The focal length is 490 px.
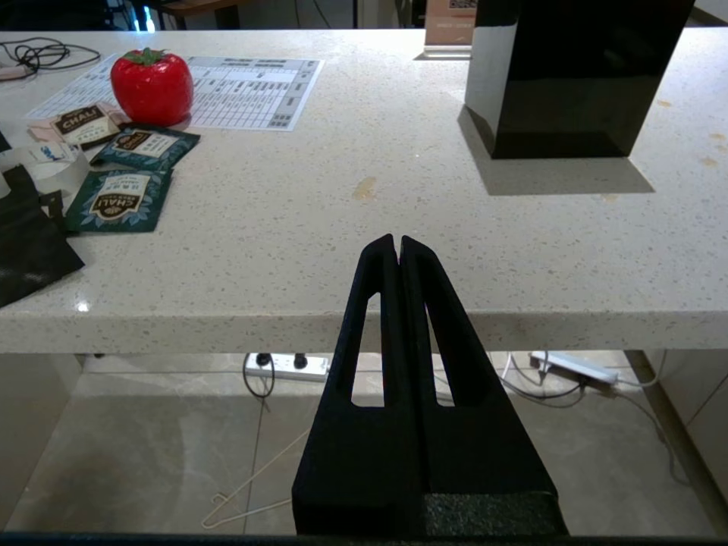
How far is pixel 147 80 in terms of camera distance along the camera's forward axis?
0.474 m

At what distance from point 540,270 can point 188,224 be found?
269mm

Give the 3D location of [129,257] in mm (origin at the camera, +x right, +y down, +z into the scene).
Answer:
(-172, -11, 359)

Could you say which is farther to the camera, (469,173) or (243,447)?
(243,447)

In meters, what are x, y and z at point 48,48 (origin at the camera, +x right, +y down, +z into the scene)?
(-0.458, -0.325, 0.708)

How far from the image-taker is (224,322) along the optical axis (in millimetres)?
321

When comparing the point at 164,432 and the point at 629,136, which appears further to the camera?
the point at 164,432

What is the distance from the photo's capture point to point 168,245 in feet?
1.215

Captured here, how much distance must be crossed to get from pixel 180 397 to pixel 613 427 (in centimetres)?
108.8

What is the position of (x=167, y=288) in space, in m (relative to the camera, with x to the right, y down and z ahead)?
(-0.134, 0.011, 0.335)

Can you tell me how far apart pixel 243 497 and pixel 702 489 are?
1.007 m

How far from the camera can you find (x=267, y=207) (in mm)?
407

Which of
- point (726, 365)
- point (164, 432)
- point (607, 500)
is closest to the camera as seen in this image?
point (726, 365)

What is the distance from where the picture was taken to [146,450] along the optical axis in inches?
45.54

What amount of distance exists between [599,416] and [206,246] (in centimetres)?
117.8

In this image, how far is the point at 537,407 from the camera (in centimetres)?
125.1

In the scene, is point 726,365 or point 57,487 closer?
point 726,365

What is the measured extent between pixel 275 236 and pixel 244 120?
0.212 meters

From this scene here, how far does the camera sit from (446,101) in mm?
568

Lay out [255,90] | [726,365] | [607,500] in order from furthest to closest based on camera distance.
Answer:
[607,500] → [726,365] → [255,90]

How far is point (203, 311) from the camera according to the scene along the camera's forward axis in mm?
319

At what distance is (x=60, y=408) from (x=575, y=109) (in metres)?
1.322

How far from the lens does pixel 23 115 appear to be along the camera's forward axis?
54.0cm
